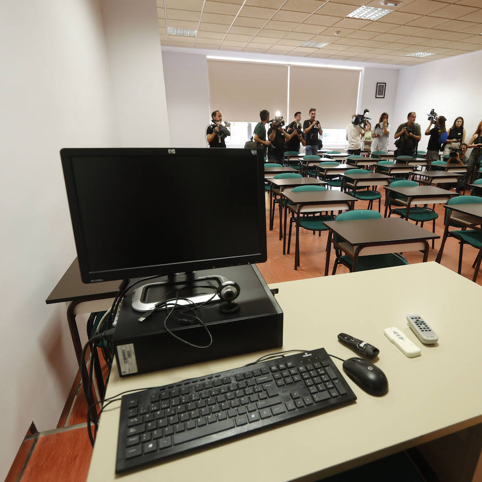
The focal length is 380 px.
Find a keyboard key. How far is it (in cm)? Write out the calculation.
Position in the image: (203, 431)
Endpoints: (174, 440), (233, 422)
Apparent size = √((233 - 174)² + (440 - 422)²) = 62 px
True size ≈ 10.7 cm
Distance = focal length · true size / apparent size = 380 · 10.7 / 62 = 65.6 cm
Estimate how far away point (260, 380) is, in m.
0.740
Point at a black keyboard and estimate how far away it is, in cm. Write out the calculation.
Position in the image: (227, 407)
Endpoints: (120, 437), (341, 374)
Apparent size = √((341 - 120)² + (437 - 374)²) = 230 px
True size ≈ 42.4 cm
Distance = focal length · true size / apparent size = 380 · 42.4 / 230 = 70.1 cm
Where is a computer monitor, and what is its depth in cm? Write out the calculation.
Position in the image: (163, 210)
Endpoints: (70, 212), (263, 209)
Apparent size = √((263 - 70)² + (212 - 209)²) = 193 px
True size ≈ 41.6 cm
Distance = focal length · true size / apparent size = 380 · 41.6 / 193 = 81.9 cm
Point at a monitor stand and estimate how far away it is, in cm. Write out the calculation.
Position in the image: (182, 292)
Endpoints: (132, 296), (237, 304)
Apparent size = √((237 - 132)² + (304 - 296)²) = 105 px
True size ≈ 24.9 cm
Distance = focal length · true size / apparent size = 380 · 24.9 / 105 = 90.1 cm
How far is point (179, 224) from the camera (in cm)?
82.3
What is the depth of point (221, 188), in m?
0.834
